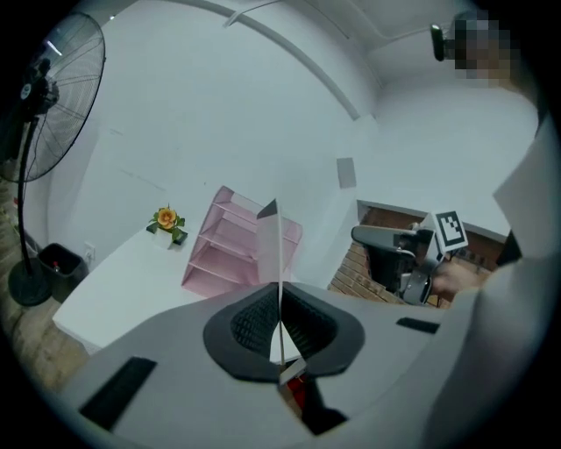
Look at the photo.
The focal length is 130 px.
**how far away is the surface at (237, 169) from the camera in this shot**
around 24 inches

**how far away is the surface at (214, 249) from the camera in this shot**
around 21 inches

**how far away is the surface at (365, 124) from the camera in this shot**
around 32 inches

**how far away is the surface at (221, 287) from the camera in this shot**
around 14 inches

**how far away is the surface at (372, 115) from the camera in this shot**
around 36 inches

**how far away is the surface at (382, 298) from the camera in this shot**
around 24 inches

